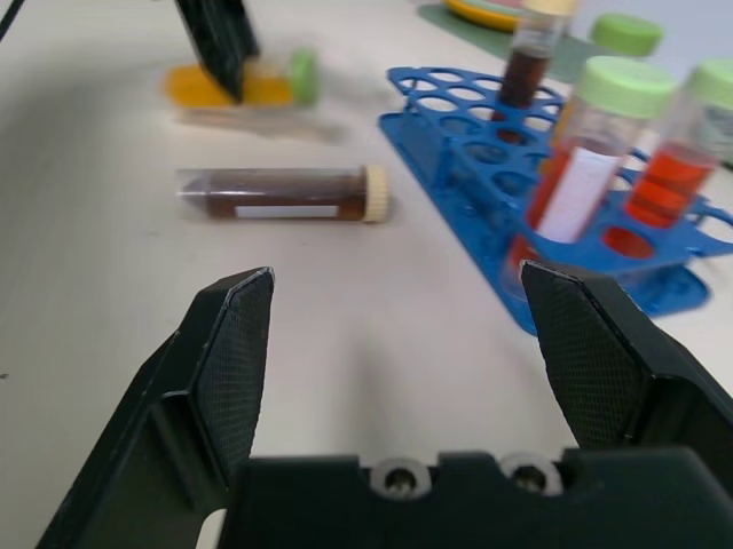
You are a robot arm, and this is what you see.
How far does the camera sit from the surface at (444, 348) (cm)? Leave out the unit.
20.6

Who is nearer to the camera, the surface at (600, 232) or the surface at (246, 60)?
surface at (600, 232)

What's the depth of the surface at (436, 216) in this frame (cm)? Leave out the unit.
28.4

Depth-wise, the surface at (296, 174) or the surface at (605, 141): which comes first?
surface at (605, 141)

